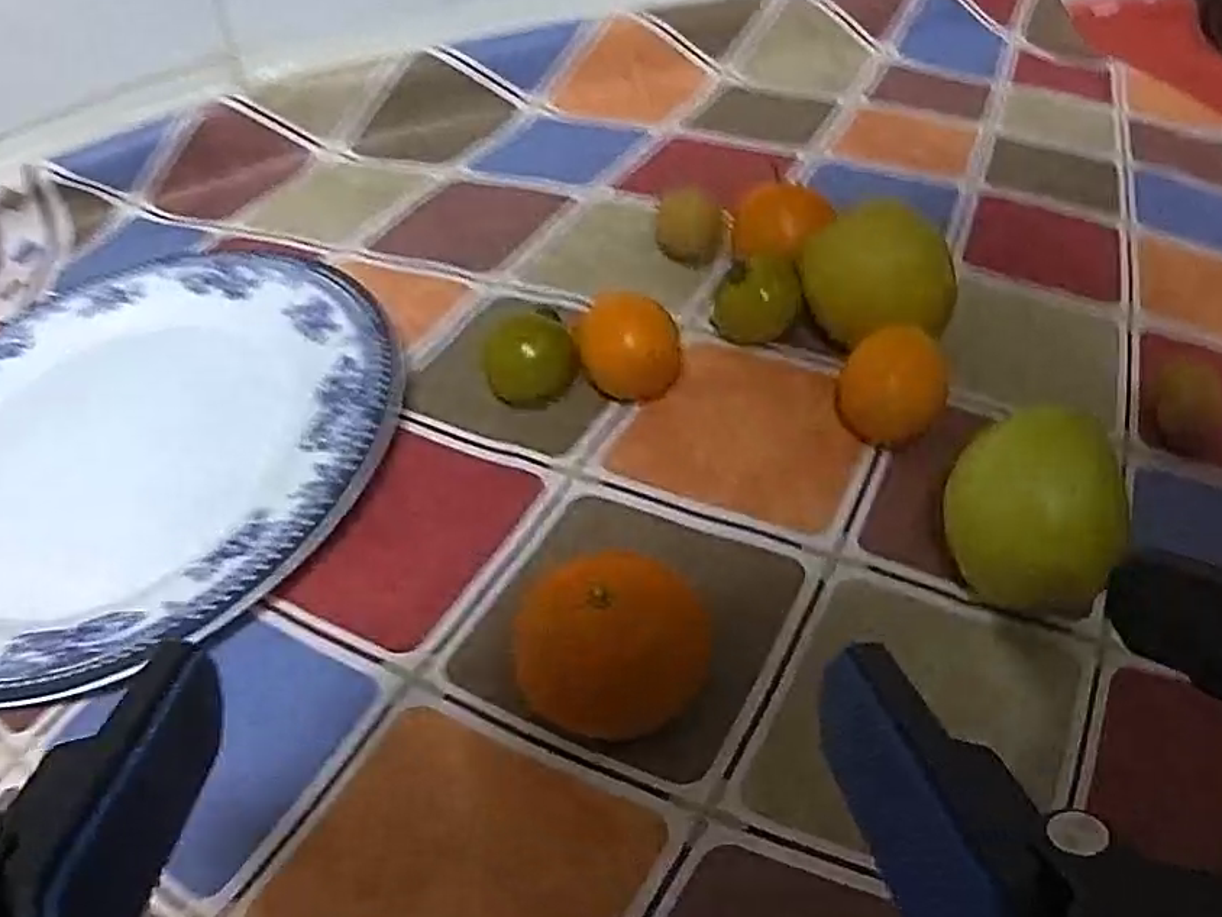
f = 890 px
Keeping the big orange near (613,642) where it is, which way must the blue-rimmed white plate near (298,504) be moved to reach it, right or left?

right

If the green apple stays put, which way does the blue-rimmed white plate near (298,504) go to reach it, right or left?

right

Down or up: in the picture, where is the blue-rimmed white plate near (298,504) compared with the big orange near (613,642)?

up

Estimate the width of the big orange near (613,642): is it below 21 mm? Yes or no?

no

